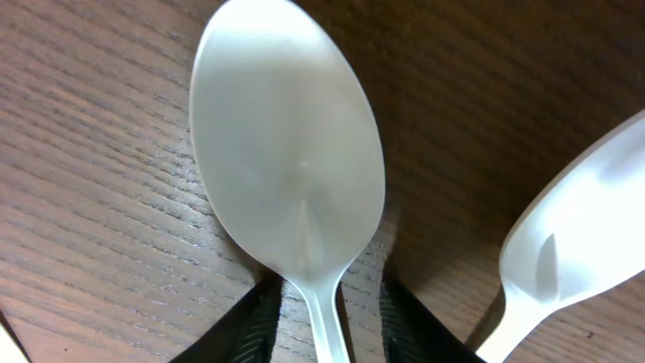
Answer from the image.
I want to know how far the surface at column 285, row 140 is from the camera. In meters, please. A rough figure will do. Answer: Estimated at 0.07m.
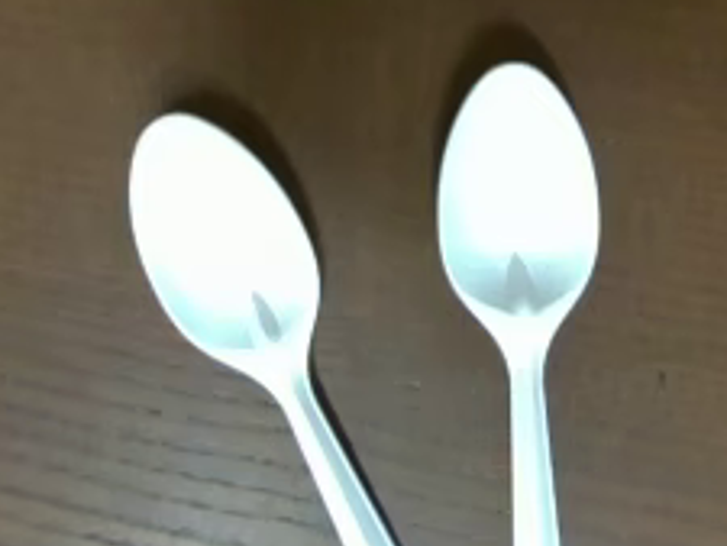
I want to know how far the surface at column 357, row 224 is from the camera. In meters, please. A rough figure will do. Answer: Estimated at 0.25m.
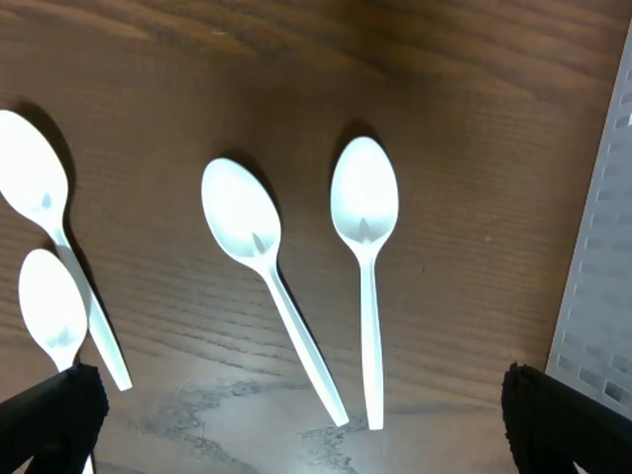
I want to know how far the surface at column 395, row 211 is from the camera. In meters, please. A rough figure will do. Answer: Estimated at 0.24m.
